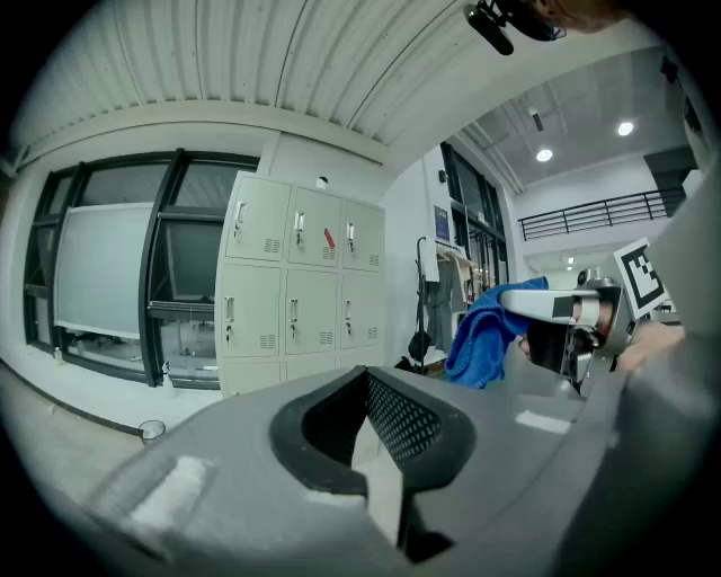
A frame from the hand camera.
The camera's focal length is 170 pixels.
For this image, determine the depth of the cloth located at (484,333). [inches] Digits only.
5.8
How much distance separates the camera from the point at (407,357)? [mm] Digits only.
1621
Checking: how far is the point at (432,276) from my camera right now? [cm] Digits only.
148.9
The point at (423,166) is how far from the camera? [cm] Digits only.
199.8
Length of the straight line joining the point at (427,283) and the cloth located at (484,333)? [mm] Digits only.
1571
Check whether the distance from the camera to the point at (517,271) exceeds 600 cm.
No.
